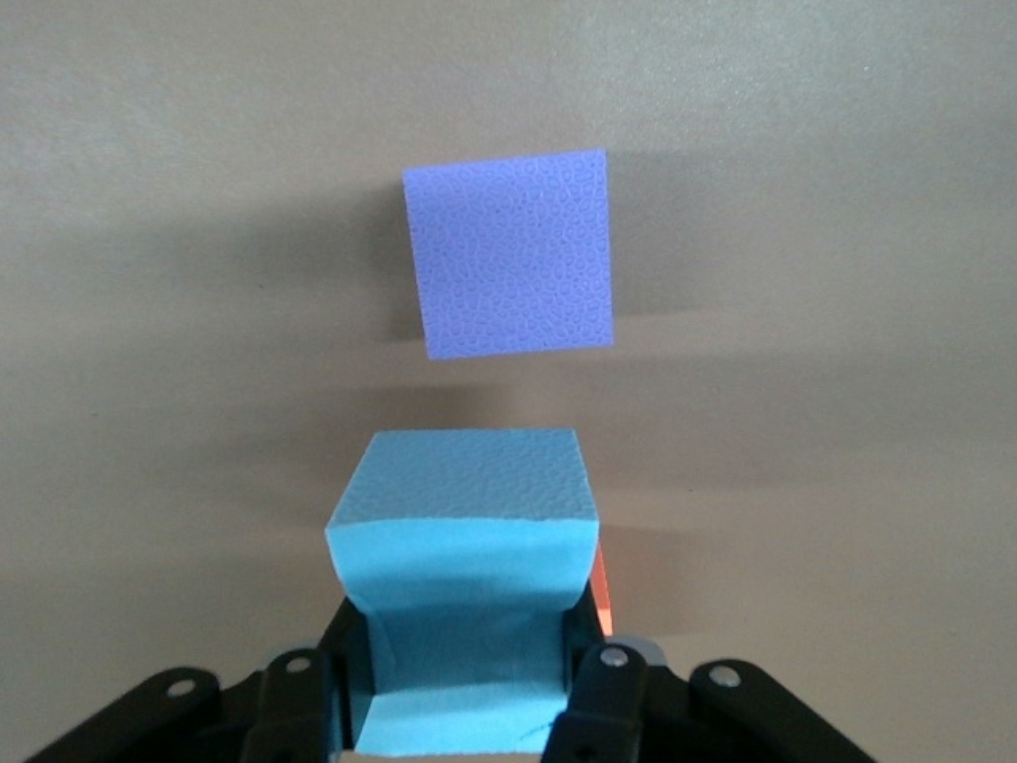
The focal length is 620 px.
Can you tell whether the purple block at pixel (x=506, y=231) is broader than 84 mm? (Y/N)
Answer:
N.
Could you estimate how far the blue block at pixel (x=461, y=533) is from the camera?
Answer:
125 mm.
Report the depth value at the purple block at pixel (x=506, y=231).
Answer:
185 mm.
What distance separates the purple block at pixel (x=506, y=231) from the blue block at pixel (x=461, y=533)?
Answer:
97 mm.
